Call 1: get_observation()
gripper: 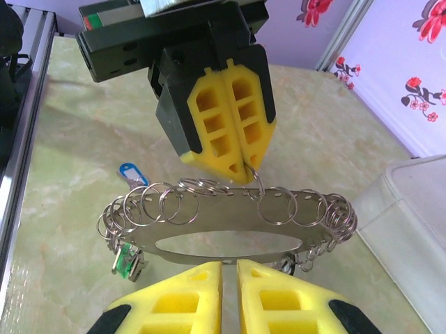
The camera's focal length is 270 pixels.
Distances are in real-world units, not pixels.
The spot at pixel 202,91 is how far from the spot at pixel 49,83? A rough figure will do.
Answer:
About 16 in
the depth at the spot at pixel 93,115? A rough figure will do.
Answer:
About 16 in
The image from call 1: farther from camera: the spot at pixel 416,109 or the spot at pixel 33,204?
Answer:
The spot at pixel 416,109
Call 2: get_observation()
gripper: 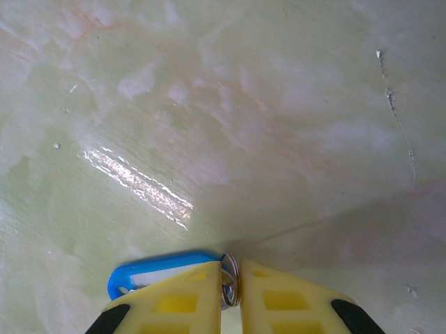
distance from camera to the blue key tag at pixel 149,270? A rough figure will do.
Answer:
About 4 in
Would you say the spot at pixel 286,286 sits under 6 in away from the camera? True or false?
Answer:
True
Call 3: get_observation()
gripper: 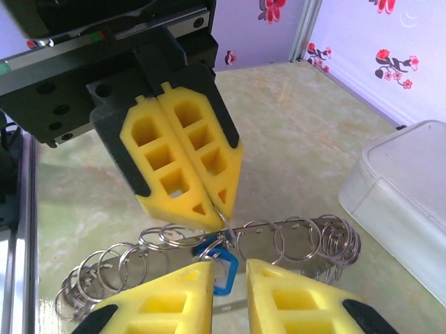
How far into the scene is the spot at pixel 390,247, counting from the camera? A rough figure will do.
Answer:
About 15 in
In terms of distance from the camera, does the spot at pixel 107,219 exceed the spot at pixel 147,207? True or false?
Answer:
True
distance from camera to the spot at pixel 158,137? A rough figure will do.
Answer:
About 4 in
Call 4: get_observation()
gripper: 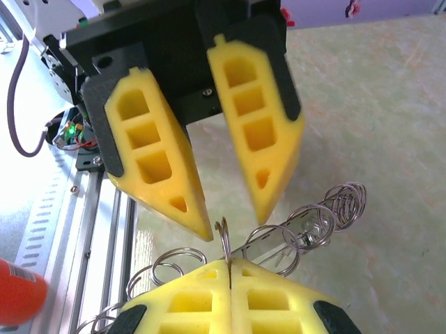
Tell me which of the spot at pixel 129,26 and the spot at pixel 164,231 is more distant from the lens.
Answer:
The spot at pixel 164,231
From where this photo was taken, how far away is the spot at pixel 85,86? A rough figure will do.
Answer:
About 4 in
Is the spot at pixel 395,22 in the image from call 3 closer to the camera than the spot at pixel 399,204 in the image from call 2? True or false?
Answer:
False
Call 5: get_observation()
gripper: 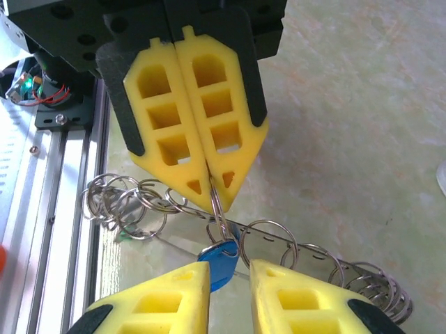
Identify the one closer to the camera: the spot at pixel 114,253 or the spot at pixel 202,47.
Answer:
The spot at pixel 202,47
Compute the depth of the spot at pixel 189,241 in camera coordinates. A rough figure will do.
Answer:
About 12 in
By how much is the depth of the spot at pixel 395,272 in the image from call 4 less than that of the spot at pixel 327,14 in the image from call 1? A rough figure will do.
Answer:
17 in
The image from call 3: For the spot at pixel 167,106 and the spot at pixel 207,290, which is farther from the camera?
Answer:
The spot at pixel 167,106
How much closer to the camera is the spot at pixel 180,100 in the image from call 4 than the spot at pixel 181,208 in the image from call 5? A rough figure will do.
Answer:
7 in
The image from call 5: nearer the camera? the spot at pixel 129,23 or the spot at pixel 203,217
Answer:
The spot at pixel 129,23
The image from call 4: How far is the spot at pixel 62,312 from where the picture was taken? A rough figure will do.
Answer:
About 11 in
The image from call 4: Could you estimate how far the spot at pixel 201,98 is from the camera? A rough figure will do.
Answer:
About 6 in
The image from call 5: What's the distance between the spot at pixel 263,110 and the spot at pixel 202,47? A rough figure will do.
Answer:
About 1 in
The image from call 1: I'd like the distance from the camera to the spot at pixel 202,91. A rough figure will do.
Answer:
About 5 in
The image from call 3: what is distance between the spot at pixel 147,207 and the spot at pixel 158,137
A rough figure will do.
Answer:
About 1 in
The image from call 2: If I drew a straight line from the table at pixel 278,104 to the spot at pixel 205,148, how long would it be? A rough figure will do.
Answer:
About 1 in
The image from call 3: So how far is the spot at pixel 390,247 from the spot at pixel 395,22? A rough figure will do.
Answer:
About 20 in
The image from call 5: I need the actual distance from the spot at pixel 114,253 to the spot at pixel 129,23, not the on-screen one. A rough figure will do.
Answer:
About 10 in
